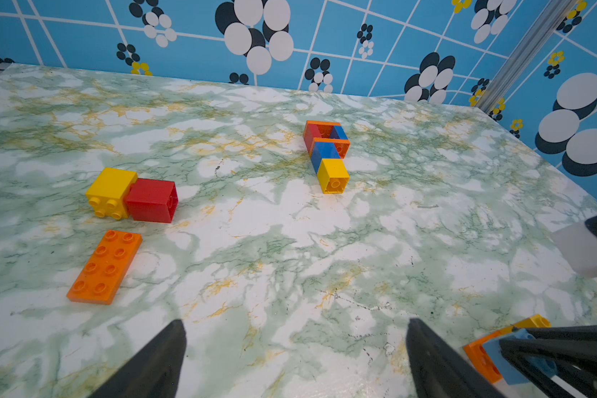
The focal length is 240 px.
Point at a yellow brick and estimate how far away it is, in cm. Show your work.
Location: (110, 192)
Edge pixels: (103, 216), (115, 169)
Size in pixels = sqrt((115 - 103)**2 + (216 - 169)**2) = 49 px
True size ~ 5.0 cm
Depth = focal length * true size / size in pixels = 240 * 5.0 / 49 = 24.5 cm
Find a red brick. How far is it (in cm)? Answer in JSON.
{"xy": [153, 200], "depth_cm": 25.6}
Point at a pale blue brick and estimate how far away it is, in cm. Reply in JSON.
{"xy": [508, 365], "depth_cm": 21.5}
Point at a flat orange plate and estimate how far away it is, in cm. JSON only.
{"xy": [105, 267], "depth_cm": 22.2}
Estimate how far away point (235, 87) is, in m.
0.52
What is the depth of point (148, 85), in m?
0.46
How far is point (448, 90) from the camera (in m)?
0.75
